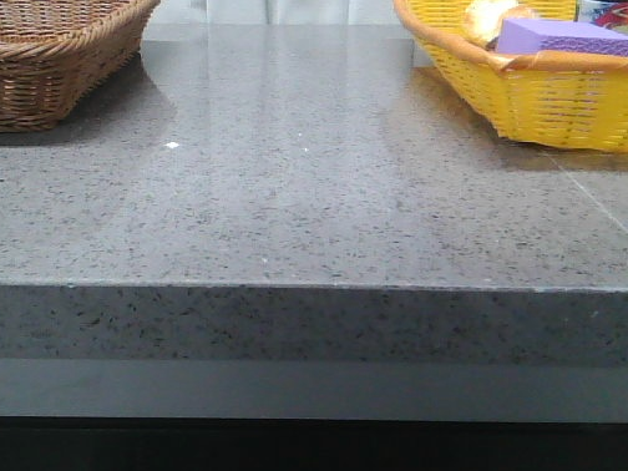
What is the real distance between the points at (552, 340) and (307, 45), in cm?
65.8
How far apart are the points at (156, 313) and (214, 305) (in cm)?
2.5
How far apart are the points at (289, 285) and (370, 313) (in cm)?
3.6
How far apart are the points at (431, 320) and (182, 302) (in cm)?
10.4
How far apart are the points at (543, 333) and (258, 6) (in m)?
0.667
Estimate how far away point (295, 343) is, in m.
0.261
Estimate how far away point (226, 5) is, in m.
0.824
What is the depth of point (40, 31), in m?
0.669
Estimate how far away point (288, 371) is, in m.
0.291
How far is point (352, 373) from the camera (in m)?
0.291
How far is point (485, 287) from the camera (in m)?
0.251
